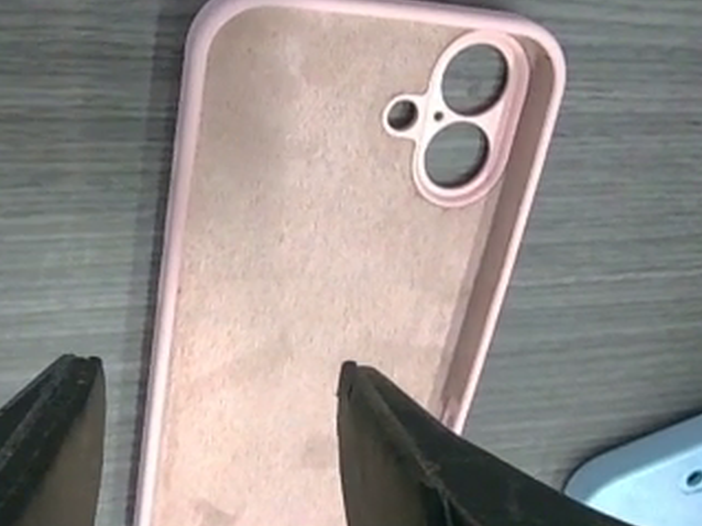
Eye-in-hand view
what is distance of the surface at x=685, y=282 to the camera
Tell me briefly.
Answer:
The surface at x=685, y=282 lies at roughly 24.8 cm from the camera.
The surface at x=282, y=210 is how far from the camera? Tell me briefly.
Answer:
In camera coordinates, the surface at x=282, y=210 has a depth of 19.5 cm.
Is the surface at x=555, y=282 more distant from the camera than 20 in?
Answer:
No.
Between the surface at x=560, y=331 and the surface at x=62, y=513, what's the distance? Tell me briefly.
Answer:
Measured point to point, the surface at x=560, y=331 and the surface at x=62, y=513 are 16.3 cm apart.
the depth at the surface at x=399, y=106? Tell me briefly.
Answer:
Seen from the camera, the surface at x=399, y=106 lies at a depth of 19.6 cm.
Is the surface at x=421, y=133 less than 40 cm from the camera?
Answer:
Yes.
